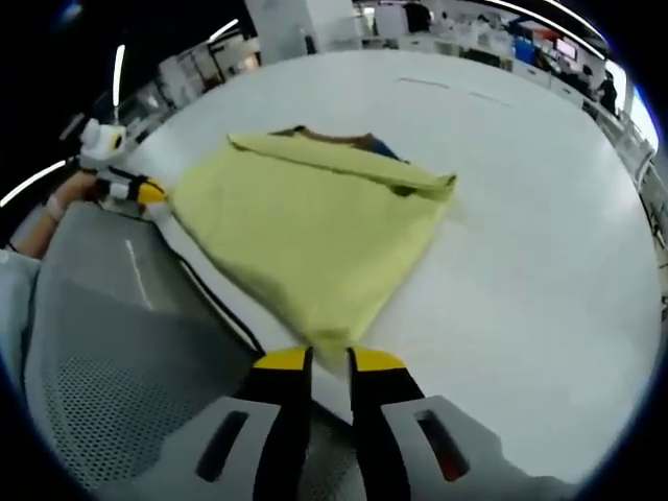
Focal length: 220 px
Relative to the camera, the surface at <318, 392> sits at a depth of 12.1 cm.
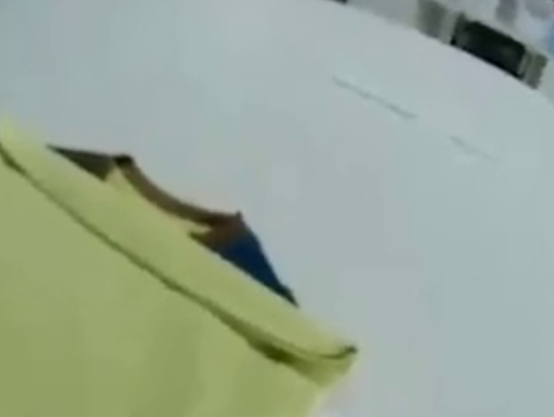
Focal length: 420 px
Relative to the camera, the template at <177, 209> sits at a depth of 31.2 cm.
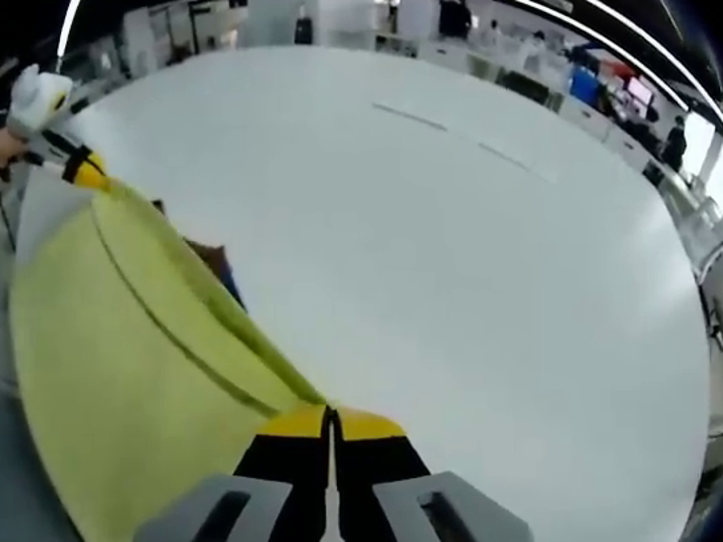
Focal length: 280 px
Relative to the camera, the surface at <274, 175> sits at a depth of 25.8 cm.
